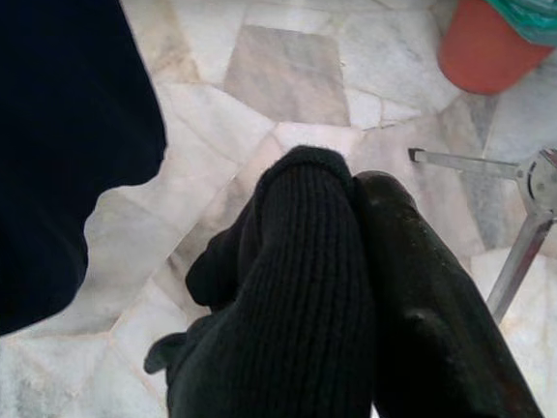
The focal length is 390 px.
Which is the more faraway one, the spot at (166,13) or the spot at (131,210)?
spot at (166,13)
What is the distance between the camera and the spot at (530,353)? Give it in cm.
70.5
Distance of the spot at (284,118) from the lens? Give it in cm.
84.0
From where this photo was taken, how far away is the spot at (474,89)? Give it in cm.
87.2
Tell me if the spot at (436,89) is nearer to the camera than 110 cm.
yes
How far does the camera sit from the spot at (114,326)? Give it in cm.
68.3
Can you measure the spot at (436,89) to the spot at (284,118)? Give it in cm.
35.7
